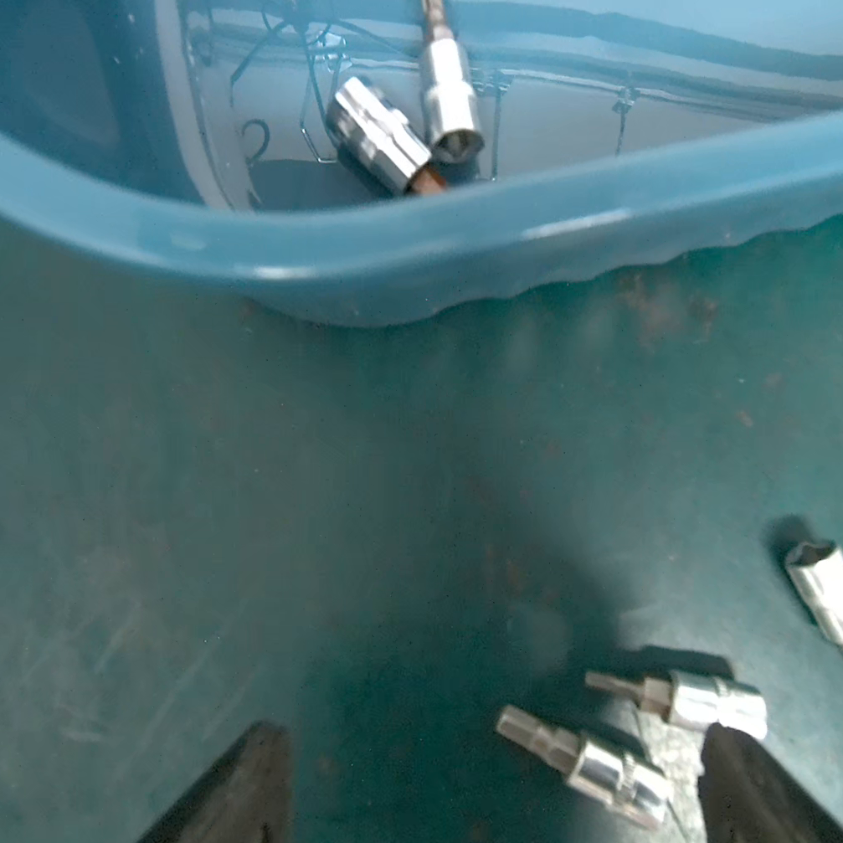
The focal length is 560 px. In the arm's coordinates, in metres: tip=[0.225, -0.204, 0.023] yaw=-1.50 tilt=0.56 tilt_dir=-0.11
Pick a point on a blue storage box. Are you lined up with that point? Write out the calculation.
Blue storage box: at (710, 99)
Spot straight below the gripper: (490, 724)
Offset right in the image: about 0.048 m
Offset up in the image: about 0.122 m
Image right, in the arm's axes = (cos(yaw), sin(yaw)) = (cos(-1.50), sin(-1.50)) = (0.071, -0.997)
Image up, in the arm's axes = (-sin(yaw), cos(yaw)) = (0.997, 0.071)
Move = offset right * image right + offset up * image up = 0.048 * (0.071, -0.997) + 0.122 * (0.997, 0.071) = (0.125, -0.039) m
Target = tip + move = (0.225, -0.204) + (0.125, -0.039) = (0.350, -0.243) m
Distance to move = sqrt(0.125^2 + (-0.039)^2) = 0.131 m
Lined up (within 0.02 m)? 0.131 >= 0.02, so no
